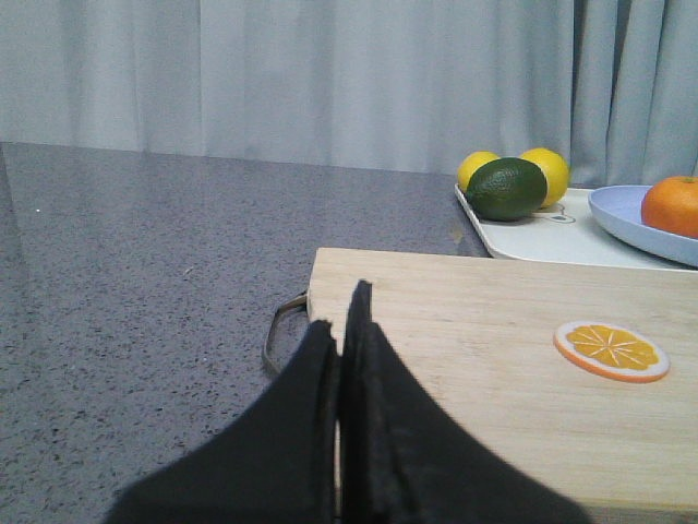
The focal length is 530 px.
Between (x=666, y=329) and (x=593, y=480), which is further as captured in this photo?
(x=666, y=329)

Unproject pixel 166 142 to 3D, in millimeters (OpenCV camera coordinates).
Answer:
(-261, -135, 763)

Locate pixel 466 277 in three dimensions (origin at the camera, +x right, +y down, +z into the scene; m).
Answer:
(0.083, 0.028, 0.381)

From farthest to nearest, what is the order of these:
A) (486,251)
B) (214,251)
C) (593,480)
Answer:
(486,251), (214,251), (593,480)

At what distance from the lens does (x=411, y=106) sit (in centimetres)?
74.8

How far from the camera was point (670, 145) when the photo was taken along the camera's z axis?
764mm

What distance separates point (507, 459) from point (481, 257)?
0.267 metres

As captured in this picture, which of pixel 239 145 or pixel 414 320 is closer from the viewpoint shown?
pixel 414 320

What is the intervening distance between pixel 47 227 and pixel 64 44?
365 mm

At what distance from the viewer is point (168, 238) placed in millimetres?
462

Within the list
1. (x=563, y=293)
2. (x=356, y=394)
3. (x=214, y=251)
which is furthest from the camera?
(x=214, y=251)

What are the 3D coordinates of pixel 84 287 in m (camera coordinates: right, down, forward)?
(-0.180, 0.034, 0.365)

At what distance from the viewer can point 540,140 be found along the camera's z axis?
0.765 metres

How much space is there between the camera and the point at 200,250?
1.442ft

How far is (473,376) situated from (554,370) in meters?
0.045

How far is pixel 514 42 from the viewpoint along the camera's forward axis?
719 millimetres

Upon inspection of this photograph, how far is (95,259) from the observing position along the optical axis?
0.410 m

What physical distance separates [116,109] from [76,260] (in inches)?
16.10

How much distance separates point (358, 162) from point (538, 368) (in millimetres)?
537

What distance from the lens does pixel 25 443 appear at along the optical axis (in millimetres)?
225

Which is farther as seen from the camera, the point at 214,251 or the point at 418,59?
the point at 418,59

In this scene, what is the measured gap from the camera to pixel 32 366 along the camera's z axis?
0.277 m

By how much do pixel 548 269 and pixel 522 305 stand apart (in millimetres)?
75
